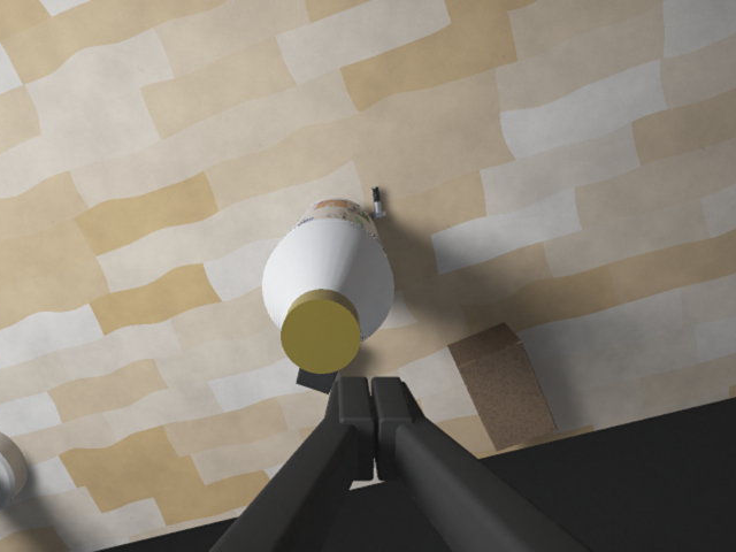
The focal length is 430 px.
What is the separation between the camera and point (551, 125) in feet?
1.111

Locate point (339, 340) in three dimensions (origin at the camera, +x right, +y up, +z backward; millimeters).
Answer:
(-11, -24, -162)

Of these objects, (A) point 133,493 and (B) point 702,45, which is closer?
(B) point 702,45

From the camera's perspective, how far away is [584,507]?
1.184 m

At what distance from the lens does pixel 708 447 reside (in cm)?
114.8

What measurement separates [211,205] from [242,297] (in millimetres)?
81

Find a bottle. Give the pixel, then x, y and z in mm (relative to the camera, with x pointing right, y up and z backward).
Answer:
(335, 266), at (-15, 4, -189)

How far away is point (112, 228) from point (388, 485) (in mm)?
1029

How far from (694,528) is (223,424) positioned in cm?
136.2

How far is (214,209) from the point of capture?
34.1cm

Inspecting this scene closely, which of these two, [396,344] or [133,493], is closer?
[396,344]

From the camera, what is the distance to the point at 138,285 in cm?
35.5

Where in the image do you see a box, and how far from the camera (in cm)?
[503, 386], 35.0 cm

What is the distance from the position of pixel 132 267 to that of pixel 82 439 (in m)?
0.187

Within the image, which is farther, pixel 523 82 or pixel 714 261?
pixel 714 261

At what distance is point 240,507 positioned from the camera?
0.419 m

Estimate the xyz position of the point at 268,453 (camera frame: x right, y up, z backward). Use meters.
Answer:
(-0.096, -0.168, -0.404)

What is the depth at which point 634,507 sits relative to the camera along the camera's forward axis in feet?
3.900

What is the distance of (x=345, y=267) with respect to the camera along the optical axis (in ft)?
0.625

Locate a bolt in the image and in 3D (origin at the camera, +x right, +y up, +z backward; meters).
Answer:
(377,204), at (0.006, 0.056, -0.338)
